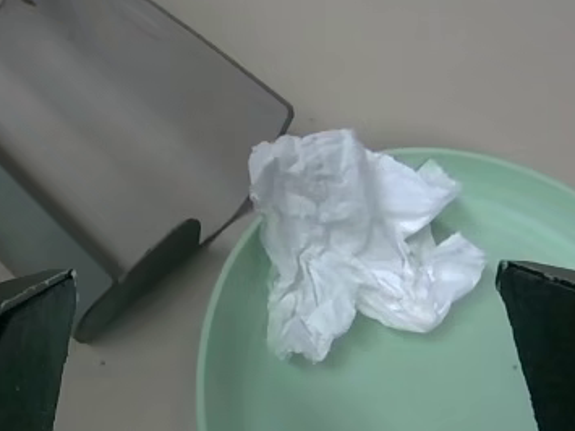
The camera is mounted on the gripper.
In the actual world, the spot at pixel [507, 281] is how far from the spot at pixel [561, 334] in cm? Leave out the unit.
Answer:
1.5
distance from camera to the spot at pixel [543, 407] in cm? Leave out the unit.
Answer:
8.6
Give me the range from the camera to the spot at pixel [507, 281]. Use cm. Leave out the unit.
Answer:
9.6
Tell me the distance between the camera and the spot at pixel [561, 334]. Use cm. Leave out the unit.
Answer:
8.3
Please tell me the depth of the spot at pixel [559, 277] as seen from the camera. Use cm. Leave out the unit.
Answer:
8.4
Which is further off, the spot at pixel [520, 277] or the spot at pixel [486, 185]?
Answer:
spot at pixel [486, 185]
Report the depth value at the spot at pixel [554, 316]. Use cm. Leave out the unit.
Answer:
8.4
